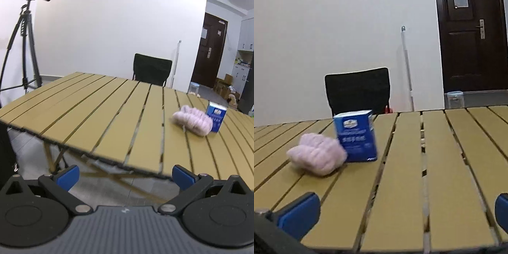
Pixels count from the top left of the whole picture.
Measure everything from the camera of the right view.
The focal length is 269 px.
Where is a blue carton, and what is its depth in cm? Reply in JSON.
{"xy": [355, 137], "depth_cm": 39.0}
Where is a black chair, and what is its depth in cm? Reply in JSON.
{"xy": [358, 92], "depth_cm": 143.2}
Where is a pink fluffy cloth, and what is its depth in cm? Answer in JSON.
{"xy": [318, 153], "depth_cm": 35.0}
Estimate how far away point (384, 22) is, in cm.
177.1
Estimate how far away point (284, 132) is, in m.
0.65
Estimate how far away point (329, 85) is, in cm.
142.9
